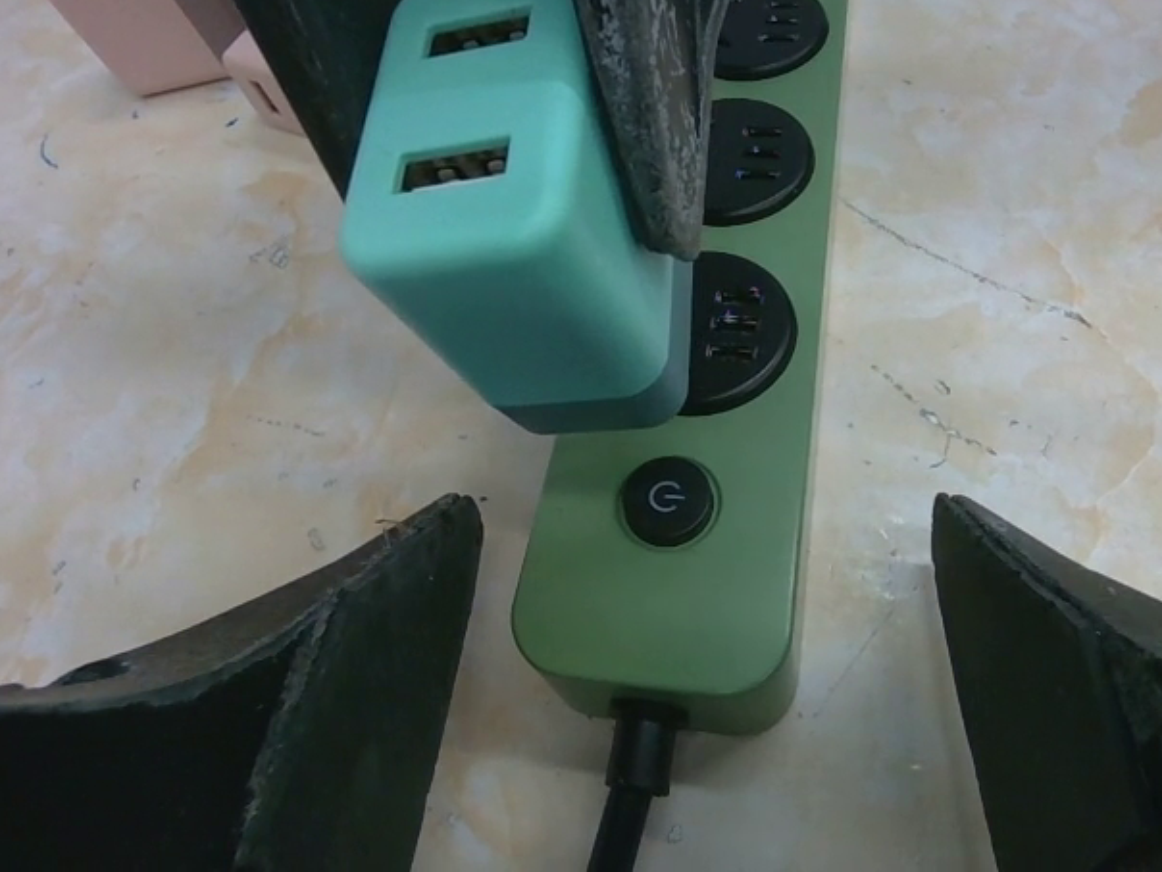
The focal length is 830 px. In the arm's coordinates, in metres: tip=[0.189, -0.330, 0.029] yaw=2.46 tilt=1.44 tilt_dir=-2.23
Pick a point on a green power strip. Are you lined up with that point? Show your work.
Green power strip: at (682, 593)
Where the gripper would land if it went straight down: (702, 517)
Offset right in the picture ≈ -0.002 m
Offset up in the picture ≈ -0.018 m
Picture right, in the arm's axes = (cos(yaw), sin(yaw)) = (cos(2.46), sin(2.46)) = (-0.777, 0.630)
Picture up, in the arm's axes = (-sin(yaw), cos(yaw)) = (-0.630, -0.777)
Move = offset right * picture right + offset up * picture up = -0.002 * (-0.777, 0.630) + (-0.018) * (-0.630, -0.777) = (0.013, 0.013) m
Target = tip + move = (0.189, -0.330) + (0.013, 0.013) = (0.202, -0.317) m
Length of the move = sqrt(0.013^2 + 0.013^2) = 0.018 m
Lined up (within 0.02 m)? 0.018 < 0.02, so yes
